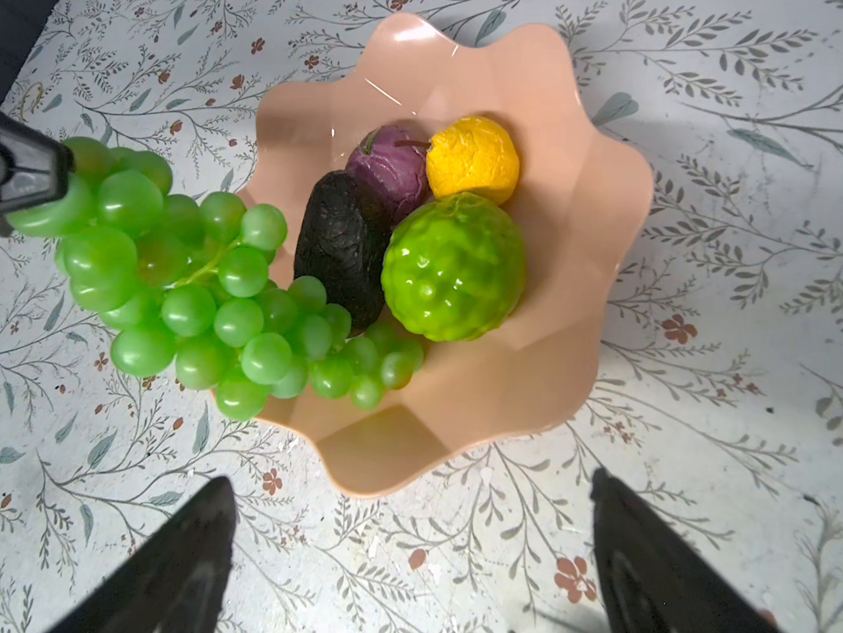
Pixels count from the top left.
Prompt: How far must the jaws travel forward to reach the level of the fruit bowl located at (589, 253)?
1: 3.4 in 2: 2.4 in 3: 4.9 in 4: 1.7 in
Response: 3

Prompt: does the gripper's pointing line pass within 1 in of the fruit bowl located at (589, 253)
1: No 2: Yes
Response: 1

